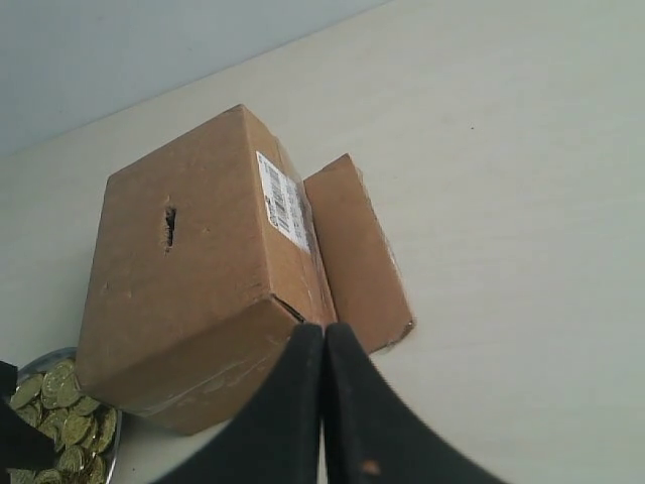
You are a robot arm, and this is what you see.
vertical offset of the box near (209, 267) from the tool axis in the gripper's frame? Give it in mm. Down by 55 millimeters.
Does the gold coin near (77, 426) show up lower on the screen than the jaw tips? Yep.
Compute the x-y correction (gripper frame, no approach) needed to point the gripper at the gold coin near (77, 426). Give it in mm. Left by 190 millimeters and down by 217 millimeters.
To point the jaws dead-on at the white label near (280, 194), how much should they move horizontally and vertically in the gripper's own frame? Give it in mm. Left by 25 millimeters and down by 30 millimeters.
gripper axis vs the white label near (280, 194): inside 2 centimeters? Nope.
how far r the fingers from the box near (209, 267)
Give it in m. 0.184 meters.
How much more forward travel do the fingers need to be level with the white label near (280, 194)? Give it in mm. 231 millimeters.
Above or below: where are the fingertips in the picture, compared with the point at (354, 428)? Above.
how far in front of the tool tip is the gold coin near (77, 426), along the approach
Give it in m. 0.217 meters.
